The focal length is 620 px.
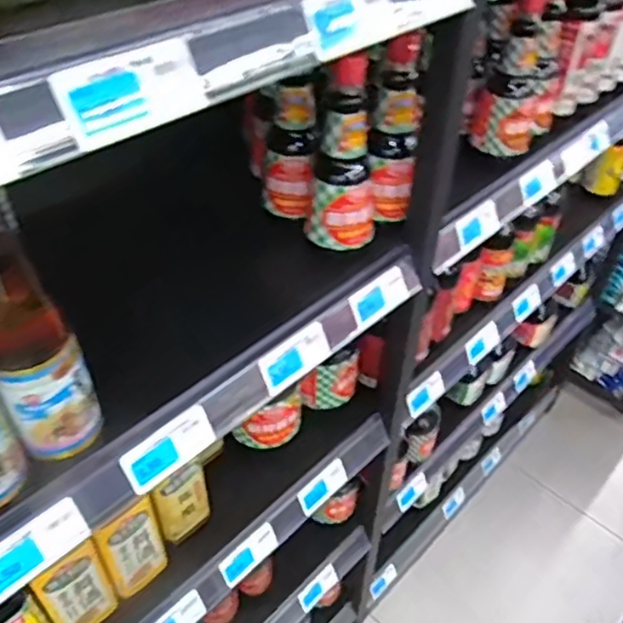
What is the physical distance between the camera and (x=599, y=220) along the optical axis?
57.95 inches

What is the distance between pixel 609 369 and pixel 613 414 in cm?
16.1

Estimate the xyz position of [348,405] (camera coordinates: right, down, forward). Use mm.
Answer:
(54, 138, 915)

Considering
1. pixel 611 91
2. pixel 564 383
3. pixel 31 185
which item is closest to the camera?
pixel 31 185

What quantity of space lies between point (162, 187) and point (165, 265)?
0.342 feet

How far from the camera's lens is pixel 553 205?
1113 millimetres

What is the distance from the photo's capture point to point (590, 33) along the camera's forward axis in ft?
2.909

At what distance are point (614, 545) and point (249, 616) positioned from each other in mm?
1157

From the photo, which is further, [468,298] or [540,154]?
[468,298]

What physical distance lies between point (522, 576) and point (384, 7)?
5.727 feet

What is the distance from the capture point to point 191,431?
537mm

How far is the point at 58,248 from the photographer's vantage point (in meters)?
0.788

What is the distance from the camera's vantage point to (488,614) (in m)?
1.766

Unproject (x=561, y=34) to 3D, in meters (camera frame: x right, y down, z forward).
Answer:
(0.343, -0.381, 0.855)

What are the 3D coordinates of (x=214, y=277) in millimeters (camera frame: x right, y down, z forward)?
(-133, -46, 849)

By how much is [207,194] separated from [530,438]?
1.448 meters

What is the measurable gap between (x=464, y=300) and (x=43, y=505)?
2.503ft

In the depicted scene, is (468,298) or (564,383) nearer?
(468,298)

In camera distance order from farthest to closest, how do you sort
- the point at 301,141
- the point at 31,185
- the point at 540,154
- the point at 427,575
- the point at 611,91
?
the point at 427,575 → the point at 611,91 → the point at 540,154 → the point at 31,185 → the point at 301,141

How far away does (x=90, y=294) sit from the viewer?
0.815m

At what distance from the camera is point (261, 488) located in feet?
2.794

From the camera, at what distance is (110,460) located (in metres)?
0.492

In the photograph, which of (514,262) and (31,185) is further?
(514,262)
